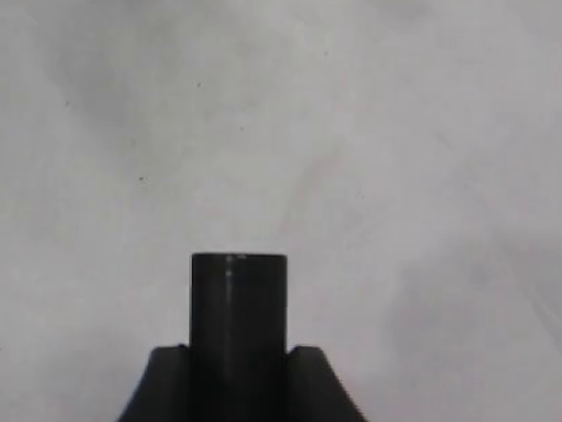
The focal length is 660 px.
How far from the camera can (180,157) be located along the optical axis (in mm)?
324

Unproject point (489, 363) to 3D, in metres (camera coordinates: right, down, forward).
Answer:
(0.105, 0.076, 0.349)

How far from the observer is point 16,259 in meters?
0.309

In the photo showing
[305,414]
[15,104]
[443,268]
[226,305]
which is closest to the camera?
[305,414]

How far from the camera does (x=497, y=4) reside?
0.353 m

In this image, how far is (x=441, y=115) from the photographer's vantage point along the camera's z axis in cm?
34.7

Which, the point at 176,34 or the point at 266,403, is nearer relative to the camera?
the point at 266,403

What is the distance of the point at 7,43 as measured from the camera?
0.311 m

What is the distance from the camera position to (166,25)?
1.064 ft

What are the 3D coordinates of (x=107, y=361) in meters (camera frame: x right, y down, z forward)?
(-0.083, 0.072, 0.316)

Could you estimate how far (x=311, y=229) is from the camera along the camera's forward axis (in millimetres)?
334

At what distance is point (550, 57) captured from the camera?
358 millimetres

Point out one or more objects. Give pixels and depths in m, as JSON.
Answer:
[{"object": "short black sleeve", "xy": [238, 302], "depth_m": 0.113}]

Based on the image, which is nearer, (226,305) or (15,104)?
(226,305)

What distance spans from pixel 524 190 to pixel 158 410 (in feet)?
0.984

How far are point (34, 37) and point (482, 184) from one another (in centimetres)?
23.5

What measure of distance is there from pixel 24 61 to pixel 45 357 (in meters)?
0.141
